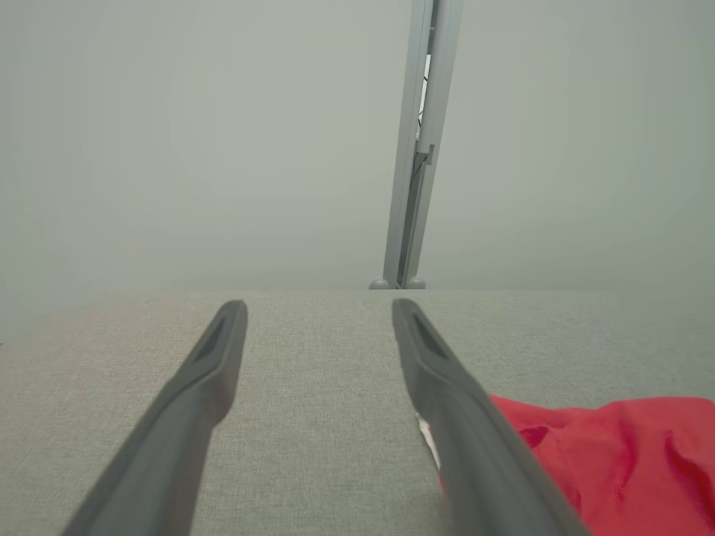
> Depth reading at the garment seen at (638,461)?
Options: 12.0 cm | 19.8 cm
19.8 cm
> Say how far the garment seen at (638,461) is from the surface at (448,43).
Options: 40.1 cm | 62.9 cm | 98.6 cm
62.9 cm
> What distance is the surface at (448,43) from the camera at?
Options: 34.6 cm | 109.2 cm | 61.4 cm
61.4 cm
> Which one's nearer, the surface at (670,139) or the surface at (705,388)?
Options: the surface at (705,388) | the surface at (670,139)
the surface at (705,388)
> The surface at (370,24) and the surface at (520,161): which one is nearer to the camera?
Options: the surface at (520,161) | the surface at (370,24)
the surface at (370,24)
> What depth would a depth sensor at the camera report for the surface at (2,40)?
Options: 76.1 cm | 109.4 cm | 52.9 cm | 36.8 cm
52.9 cm
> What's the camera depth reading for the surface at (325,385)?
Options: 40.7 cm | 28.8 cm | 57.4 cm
28.8 cm
